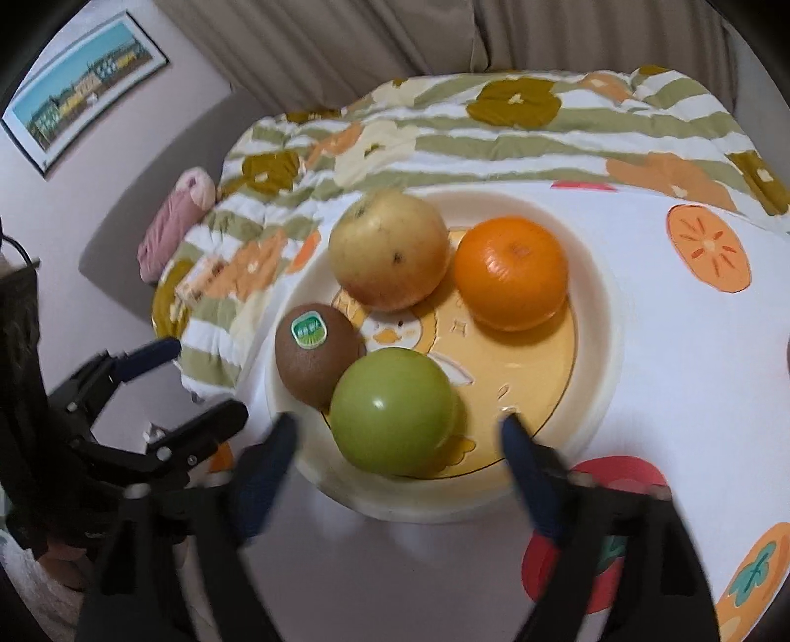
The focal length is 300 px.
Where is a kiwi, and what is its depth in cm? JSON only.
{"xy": [316, 344], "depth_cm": 15.5}
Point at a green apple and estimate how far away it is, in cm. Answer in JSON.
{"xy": [393, 404], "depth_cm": 9.6}
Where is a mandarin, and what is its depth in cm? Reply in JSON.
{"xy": [511, 263], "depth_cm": 12.0}
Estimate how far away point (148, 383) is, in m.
0.89
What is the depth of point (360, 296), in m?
0.17
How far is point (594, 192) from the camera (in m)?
0.18
